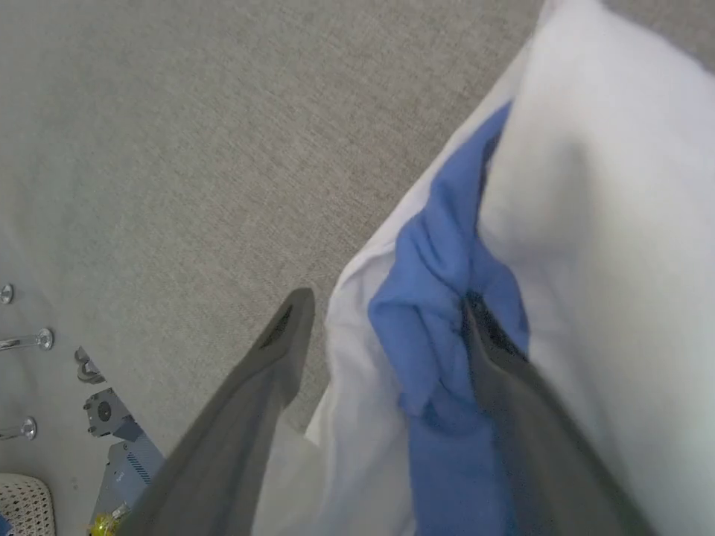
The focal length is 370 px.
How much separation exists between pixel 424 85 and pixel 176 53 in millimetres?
109

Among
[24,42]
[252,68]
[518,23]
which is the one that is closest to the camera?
[518,23]

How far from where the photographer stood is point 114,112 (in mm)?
166

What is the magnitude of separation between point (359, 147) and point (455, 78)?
0.036m

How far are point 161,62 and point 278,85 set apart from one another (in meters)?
0.062

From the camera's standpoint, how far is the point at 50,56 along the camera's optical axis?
0.189m

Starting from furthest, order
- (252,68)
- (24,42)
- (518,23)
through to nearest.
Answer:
1. (24,42)
2. (252,68)
3. (518,23)

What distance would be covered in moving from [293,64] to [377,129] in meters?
0.043

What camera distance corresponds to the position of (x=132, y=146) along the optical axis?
0.161 meters

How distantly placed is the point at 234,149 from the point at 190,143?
2.3 cm

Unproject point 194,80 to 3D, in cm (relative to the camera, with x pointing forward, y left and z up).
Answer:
(14.8, 6.6, 7.6)

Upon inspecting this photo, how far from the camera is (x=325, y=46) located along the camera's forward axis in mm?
126

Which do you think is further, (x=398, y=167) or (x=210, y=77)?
(x=210, y=77)

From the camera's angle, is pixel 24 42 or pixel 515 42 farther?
pixel 24 42

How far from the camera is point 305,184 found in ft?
0.422

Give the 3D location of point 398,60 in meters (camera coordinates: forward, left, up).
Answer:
(0.116, -0.013, 0.067)

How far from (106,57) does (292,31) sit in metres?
0.102

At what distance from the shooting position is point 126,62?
0.536 ft

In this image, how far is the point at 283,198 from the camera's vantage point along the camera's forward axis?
0.132 metres

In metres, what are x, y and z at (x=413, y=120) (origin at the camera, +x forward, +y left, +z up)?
(0.114, -0.018, 0.046)

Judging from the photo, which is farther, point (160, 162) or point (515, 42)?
point (160, 162)

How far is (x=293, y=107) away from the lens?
0.429 feet

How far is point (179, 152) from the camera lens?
0.151m
